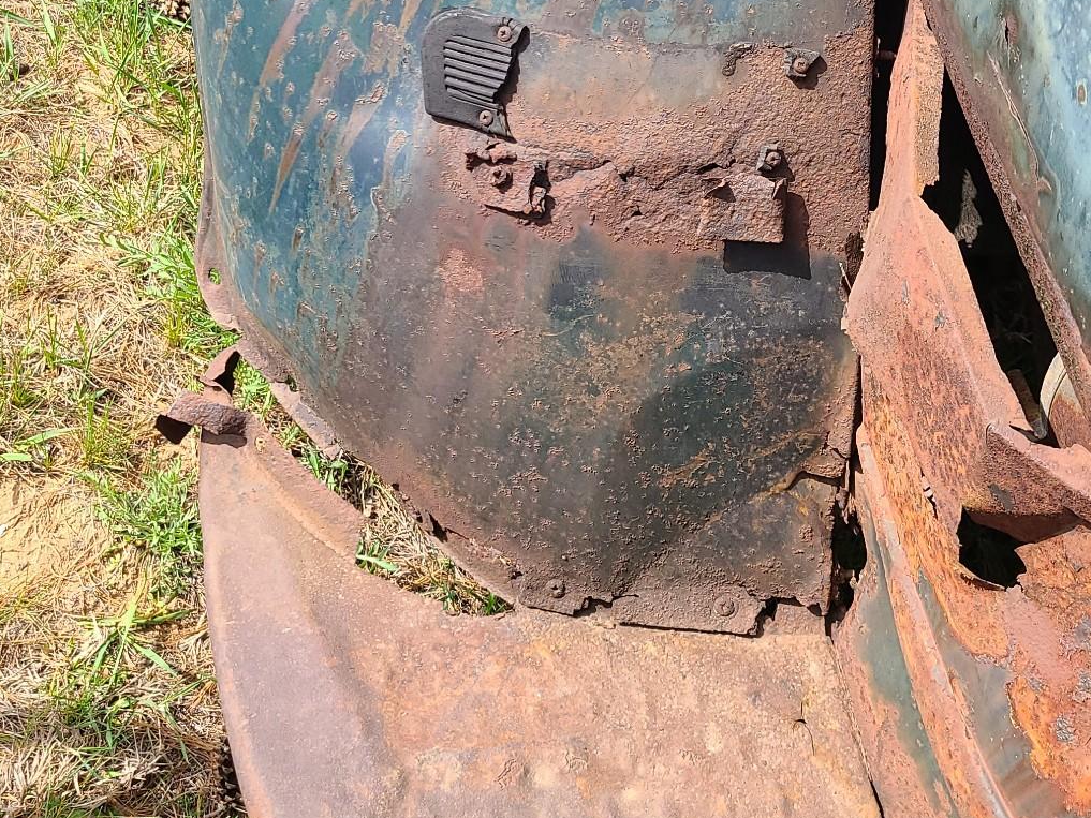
In this picture, how far from the camera is the louvered vent cover? Answer in feet. A rough figure will do. 4 ft
Can the hand, opened 0.4 ft, get around the louvered vent cover? Answer yes or no. Yes
What's the distance between the louvered vent cover seen at 469,68 and the rusted metal bracket seen at 956,342? Answer in feet. A rough figure will do. 1 ft
